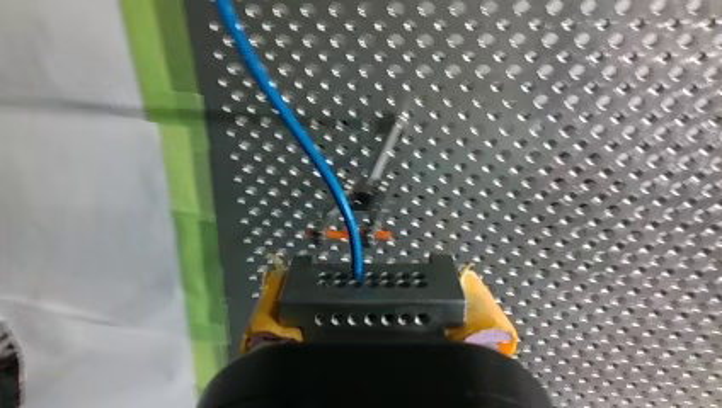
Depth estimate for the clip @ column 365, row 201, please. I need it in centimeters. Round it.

about 28 cm

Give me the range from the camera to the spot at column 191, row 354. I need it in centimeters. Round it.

about 54 cm

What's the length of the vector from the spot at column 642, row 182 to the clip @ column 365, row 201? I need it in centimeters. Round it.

about 21 cm

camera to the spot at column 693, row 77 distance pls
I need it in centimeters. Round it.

about 32 cm

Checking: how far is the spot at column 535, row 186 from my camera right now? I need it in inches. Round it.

about 15 in

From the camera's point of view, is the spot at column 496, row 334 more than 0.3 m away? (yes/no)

no

